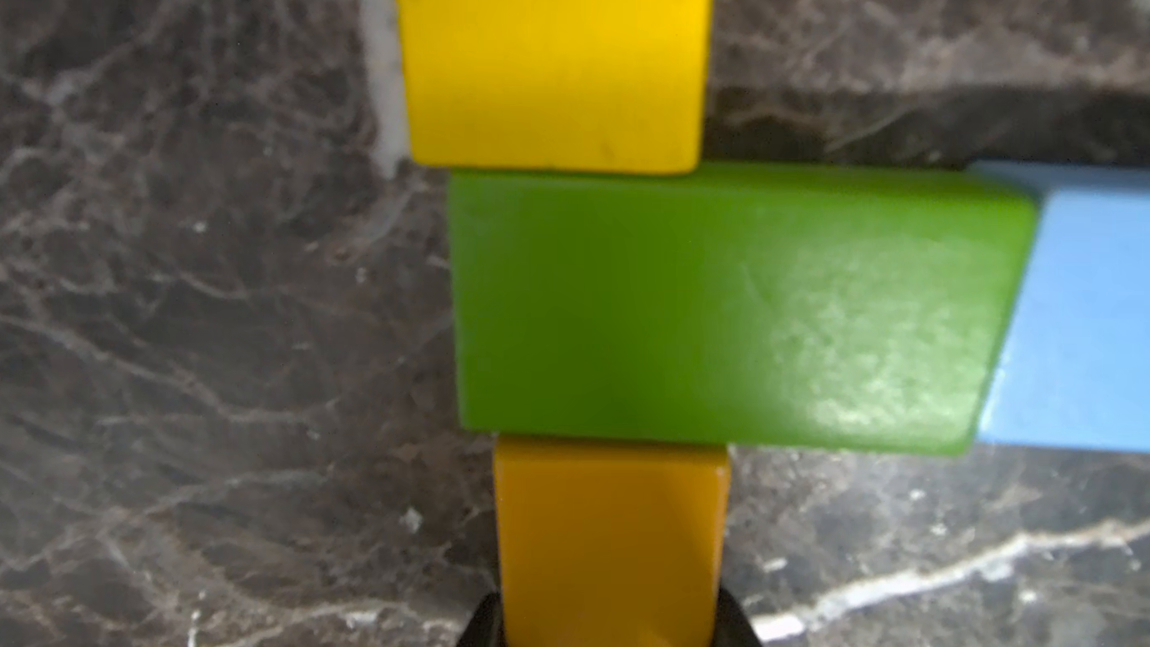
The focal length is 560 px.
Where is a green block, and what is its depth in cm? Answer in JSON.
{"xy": [786, 305], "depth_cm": 6.0}
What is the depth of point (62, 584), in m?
0.100
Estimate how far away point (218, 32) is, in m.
0.067
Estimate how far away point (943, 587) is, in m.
0.092
